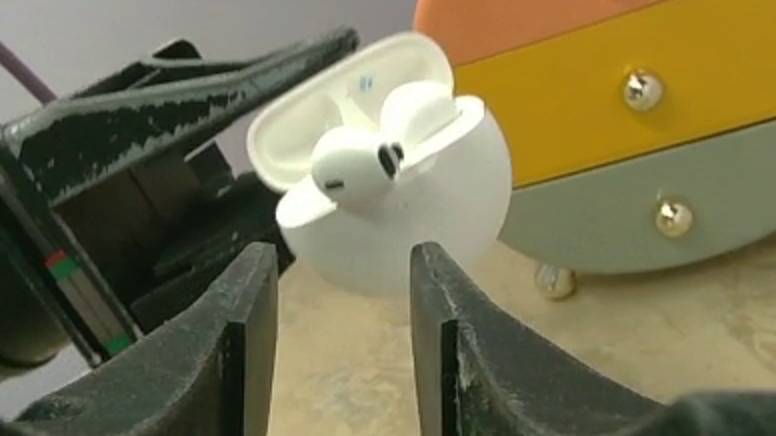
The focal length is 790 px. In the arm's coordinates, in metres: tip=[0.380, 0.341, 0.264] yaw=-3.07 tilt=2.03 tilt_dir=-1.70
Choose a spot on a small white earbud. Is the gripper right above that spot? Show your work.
Small white earbud: at (357, 165)
Spot straight below the gripper: below the picture
Gap right in the picture ≈ 0.008 m
Gap up in the picture ≈ 0.006 m
Picture right, in the arm's axes = (cos(yaw), sin(yaw)) = (cos(-3.07), sin(-3.07)) = (-0.997, -0.072)
Picture up, in the arm's axes = (-sin(yaw), cos(yaw)) = (0.072, -0.997)
Move = gap right · picture right + gap up · picture up = 0.008 · (-0.997, -0.072) + 0.006 · (0.072, -0.997) = (-0.008, -0.007) m
Target = tip + move = (0.380, 0.341) + (-0.008, -0.007) = (0.372, 0.334) m
Length of the move = √((-0.008)² + (-0.007)²) = 0.011 m
Lined up (within 0.02 m)? 0.011 < 0.02, so yes
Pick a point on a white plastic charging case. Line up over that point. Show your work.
White plastic charging case: at (449, 199)
Spot straight below the gripper: below the picture
Gap right in the picture ≈ 0.023 m
Gap up in the picture ≈ 0.009 m
Picture right, in the arm's axes = (cos(yaw), sin(yaw)) = (cos(-3.07), sin(-3.07)) = (-0.997, -0.072)
Picture up, in the arm's axes = (-sin(yaw), cos(yaw)) = (0.072, -0.997)
Move = gap right · picture right + gap up · picture up = 0.023 · (-0.997, -0.072) + 0.009 · (0.072, -0.997) = (-0.022, -0.011) m
Target = tip + move = (0.380, 0.341) + (-0.022, -0.011) = (0.358, 0.330) m
Length of the move = √((-0.022)² + (-0.011)²) = 0.025 m
Lined up before the move (within 0.02 m)? 0.025 ≥ 0.02, so no
